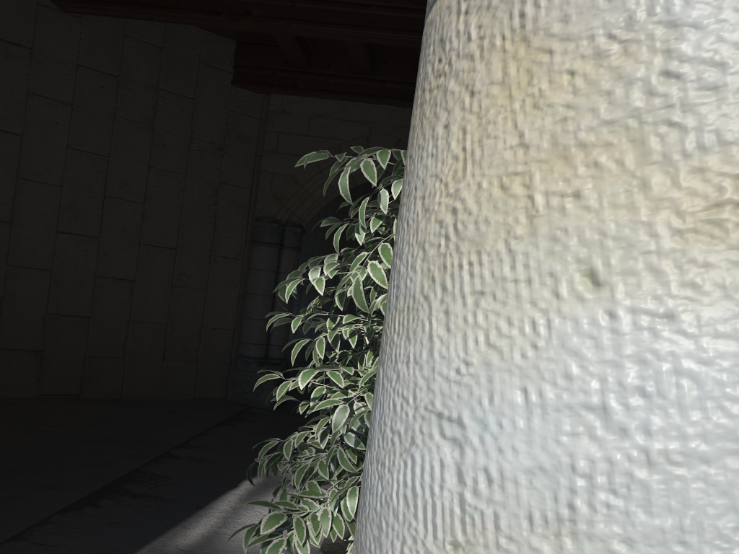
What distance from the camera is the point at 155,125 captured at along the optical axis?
5.53 meters

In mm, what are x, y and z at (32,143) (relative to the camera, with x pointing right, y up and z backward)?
(-2631, 1279, -4996)

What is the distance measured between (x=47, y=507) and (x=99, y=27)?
3.95 m

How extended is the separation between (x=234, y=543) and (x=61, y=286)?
128 inches

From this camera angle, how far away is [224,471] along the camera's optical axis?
12.9 ft

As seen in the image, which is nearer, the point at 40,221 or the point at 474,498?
the point at 474,498

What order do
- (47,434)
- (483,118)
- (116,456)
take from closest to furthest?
(483,118) → (116,456) → (47,434)

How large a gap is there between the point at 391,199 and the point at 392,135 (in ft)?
16.1

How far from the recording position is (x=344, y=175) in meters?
1.21

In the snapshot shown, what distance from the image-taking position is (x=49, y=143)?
5063mm

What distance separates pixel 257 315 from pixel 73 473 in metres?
2.63

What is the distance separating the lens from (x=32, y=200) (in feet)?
16.5

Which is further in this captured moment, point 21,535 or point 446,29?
point 21,535

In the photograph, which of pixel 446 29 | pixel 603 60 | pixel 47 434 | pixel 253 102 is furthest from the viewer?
pixel 253 102

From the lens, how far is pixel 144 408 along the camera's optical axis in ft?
17.5

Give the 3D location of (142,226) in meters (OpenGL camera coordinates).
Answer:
(-1.97, 0.70, -5.55)

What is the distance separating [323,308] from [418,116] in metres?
11.9

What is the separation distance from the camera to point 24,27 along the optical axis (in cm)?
489

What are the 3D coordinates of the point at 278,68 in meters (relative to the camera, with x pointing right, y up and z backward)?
(-0.84, 2.18, -5.85)

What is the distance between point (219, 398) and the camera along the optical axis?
6.12 metres

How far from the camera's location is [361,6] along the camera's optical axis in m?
4.29

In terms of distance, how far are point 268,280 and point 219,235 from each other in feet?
2.04

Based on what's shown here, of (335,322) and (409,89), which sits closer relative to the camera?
(335,322)
